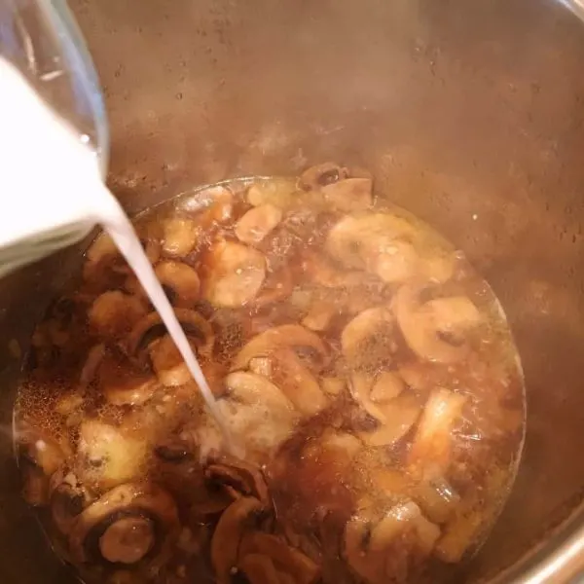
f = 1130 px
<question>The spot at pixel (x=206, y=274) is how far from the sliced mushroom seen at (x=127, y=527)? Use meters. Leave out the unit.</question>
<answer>0.108</answer>
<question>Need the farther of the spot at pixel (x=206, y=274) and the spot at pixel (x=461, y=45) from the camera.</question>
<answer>spot at pixel (x=206, y=274)</answer>
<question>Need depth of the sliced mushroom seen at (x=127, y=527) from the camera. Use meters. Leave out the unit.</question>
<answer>0.401</answer>
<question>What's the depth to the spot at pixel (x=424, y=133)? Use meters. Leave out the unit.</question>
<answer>0.436</answer>
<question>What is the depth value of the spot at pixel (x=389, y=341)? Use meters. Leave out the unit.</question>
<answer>0.439</answer>
